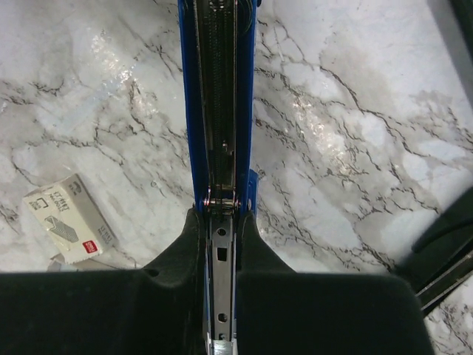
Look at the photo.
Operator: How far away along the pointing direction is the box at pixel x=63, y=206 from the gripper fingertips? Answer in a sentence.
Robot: To be level with the box at pixel x=63, y=206, the gripper must still advance 0.9 inches.
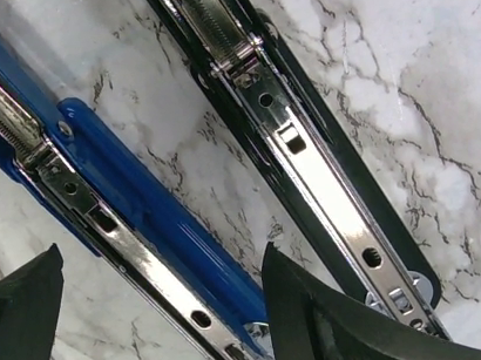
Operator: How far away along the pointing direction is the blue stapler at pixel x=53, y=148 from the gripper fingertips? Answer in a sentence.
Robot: To be level with the blue stapler at pixel x=53, y=148, the gripper must still advance 1.1 inches.
